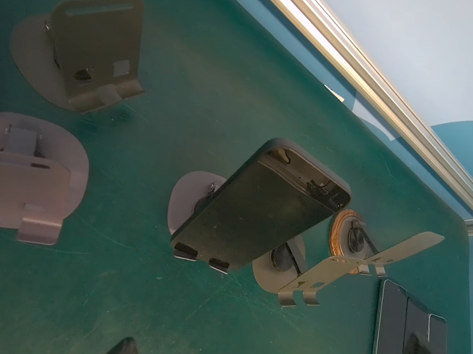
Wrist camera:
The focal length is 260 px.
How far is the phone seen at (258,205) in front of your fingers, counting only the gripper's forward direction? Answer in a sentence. The forward offset of the phone seen at (258,205) from the gripper's fingertips along the tool axis is 9.3 centimeters.
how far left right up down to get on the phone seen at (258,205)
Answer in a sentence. To center the phone seen at (258,205) on the tool axis, the gripper moves 0.7 centimeters left and 0.4 centimeters up.
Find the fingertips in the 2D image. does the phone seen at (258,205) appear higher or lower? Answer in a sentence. In the 2D image, the phone seen at (258,205) appears higher than the fingertips.
